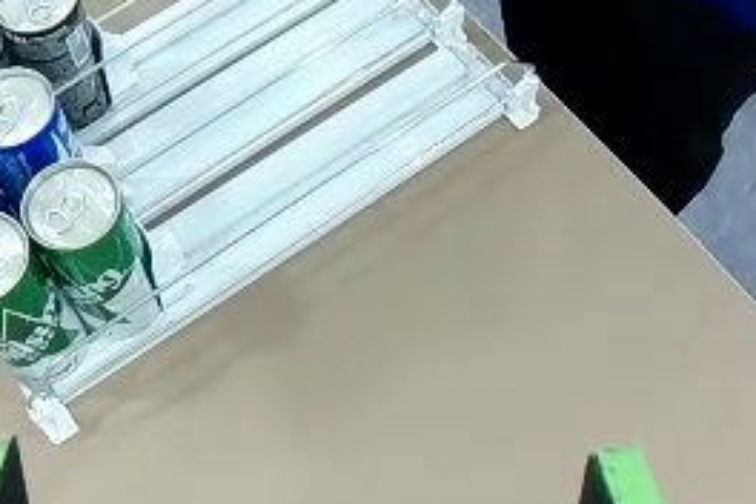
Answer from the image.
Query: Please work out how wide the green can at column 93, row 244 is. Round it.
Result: I'd put it at 2in.
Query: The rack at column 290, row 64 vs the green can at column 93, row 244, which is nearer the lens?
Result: The green can, I think.
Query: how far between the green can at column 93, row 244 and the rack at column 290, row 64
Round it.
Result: ~10in
